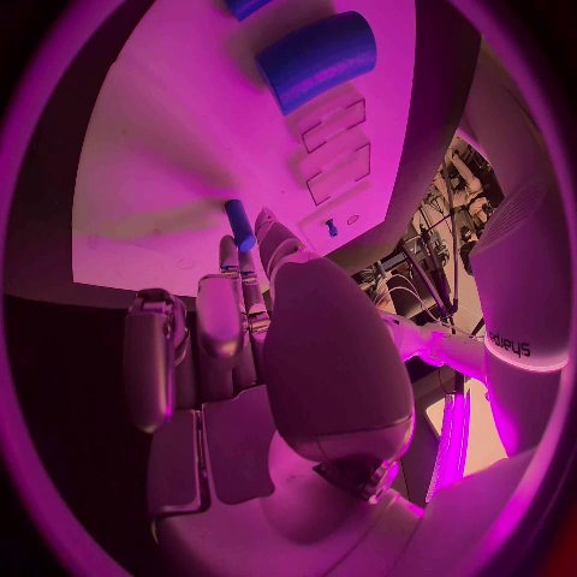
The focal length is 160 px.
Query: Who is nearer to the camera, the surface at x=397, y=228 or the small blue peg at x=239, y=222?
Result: The small blue peg at x=239, y=222.
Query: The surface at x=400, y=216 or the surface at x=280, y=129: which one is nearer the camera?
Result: The surface at x=280, y=129.
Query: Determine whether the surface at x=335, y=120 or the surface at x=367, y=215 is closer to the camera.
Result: The surface at x=335, y=120.
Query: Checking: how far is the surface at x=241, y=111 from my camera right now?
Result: 8.0 cm.
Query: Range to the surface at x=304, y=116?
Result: 9.6 cm.
